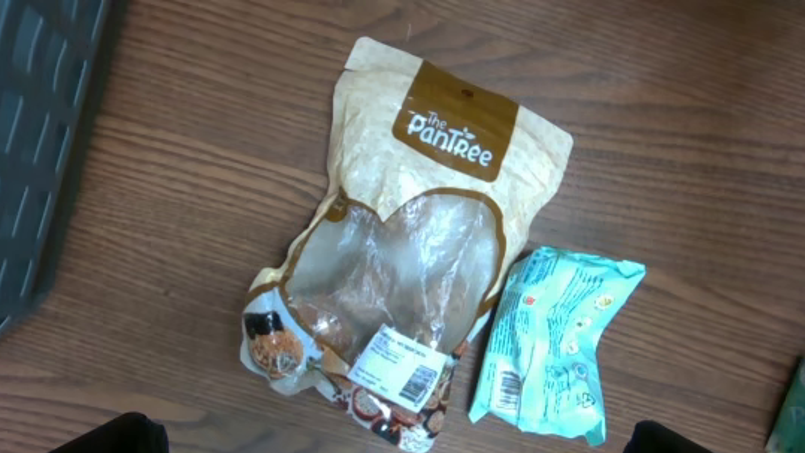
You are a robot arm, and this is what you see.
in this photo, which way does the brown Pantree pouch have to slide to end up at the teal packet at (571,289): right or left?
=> right
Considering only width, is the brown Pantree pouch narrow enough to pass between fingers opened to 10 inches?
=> yes
